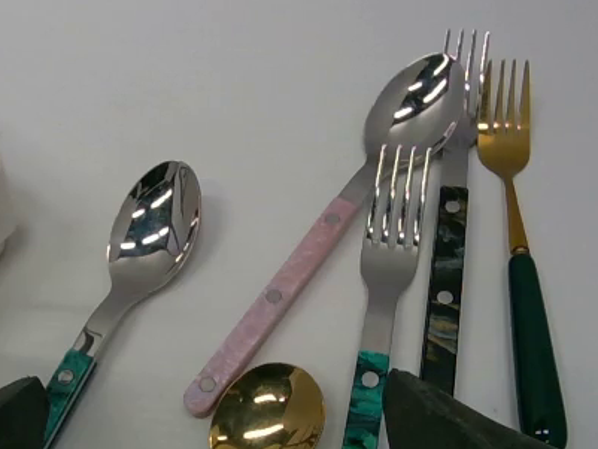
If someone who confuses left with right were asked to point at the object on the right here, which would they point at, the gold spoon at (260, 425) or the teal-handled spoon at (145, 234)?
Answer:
the teal-handled spoon
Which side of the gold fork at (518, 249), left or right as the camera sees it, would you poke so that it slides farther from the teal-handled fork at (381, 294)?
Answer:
left
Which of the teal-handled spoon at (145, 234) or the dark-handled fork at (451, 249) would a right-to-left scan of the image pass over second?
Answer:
the teal-handled spoon
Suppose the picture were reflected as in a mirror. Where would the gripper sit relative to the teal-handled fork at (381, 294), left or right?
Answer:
right
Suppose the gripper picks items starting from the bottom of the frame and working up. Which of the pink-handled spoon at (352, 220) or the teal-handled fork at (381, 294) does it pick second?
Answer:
the pink-handled spoon
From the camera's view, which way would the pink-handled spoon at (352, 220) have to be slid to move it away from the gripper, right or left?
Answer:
right
